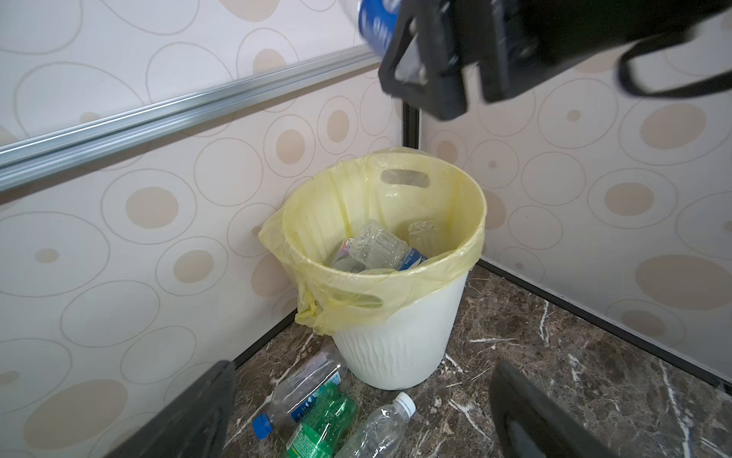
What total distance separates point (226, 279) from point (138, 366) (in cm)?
17.7

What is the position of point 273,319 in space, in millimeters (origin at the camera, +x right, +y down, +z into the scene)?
(-206, 194, 586)

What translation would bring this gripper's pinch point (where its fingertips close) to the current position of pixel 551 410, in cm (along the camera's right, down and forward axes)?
(5.2, -0.5, -2.5)

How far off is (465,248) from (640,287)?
46.7cm

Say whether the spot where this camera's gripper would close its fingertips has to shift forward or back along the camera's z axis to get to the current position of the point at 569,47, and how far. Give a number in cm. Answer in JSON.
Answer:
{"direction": "forward", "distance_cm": 2.0}

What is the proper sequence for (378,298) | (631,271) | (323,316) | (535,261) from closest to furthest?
1. (378,298)
2. (323,316)
3. (631,271)
4. (535,261)

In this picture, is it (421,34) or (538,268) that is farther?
(538,268)

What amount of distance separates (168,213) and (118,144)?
111 millimetres

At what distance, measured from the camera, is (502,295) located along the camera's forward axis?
0.55m

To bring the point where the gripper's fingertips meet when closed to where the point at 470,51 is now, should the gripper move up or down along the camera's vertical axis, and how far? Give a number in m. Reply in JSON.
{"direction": "up", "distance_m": 0.129}

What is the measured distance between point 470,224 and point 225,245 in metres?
0.40

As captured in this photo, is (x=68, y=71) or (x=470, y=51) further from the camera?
(x=68, y=71)

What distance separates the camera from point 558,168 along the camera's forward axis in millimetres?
474

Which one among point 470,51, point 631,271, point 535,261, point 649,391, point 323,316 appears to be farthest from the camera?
point 535,261

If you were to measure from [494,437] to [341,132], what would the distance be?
55.2 cm

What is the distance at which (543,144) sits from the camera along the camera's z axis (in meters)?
0.47

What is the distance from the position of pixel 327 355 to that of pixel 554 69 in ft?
1.51

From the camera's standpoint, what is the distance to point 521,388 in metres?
0.08

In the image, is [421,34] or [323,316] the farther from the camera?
[323,316]

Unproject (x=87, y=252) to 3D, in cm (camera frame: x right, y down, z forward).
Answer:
(-35.1, 2.8, 32.5)

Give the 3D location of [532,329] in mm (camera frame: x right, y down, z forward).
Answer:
(324, 181, 490)

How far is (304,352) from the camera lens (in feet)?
1.69

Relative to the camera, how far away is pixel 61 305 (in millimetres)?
327

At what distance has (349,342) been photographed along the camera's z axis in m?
0.36

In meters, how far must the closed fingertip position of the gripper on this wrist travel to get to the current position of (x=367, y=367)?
0.34

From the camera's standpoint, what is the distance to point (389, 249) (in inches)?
14.22

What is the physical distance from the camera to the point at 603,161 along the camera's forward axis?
42.4 centimetres
